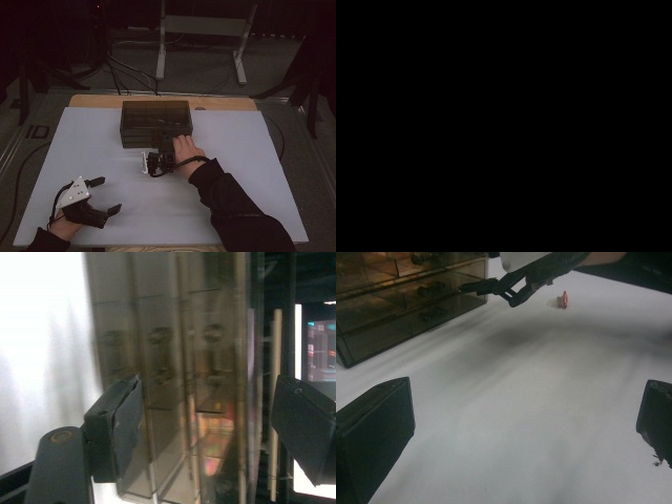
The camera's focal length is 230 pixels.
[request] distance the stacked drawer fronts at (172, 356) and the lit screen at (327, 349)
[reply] 158.0 cm
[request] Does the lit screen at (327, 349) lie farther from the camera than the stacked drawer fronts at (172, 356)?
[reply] yes
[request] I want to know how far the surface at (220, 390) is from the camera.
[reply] 13.4 cm
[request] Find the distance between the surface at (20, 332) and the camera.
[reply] 12.0 cm
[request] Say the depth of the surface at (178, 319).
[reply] 13.5 cm
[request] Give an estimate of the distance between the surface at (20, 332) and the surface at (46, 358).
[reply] 1.9 cm
